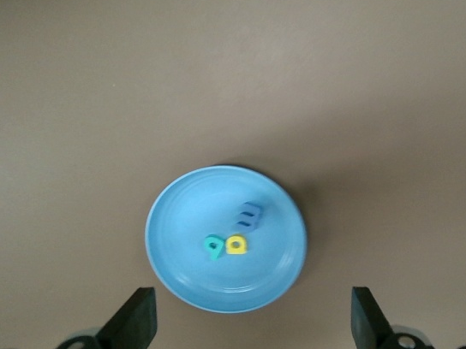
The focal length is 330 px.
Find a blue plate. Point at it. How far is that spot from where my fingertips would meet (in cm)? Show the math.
Where the fingertips would meet: pixel (255, 294), depth ~ 16.4 cm
Blue plate: pixel (201, 205), depth ~ 41.7 cm
Forward = object depth - fingertip depth = 41.7 - 16.4 = 25.3 cm
Right of the fingertips ~ -8.3 cm
Down from the fingertips ~ -1.6 cm
Total distance = sqrt(forward**2 + right**2 + down**2) = sqrt(25.3**2 + (-8.3)**2 + (-1.6)**2) = 26.7 cm
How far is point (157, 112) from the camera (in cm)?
40.0
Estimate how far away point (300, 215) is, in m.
0.428
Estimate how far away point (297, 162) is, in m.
0.413
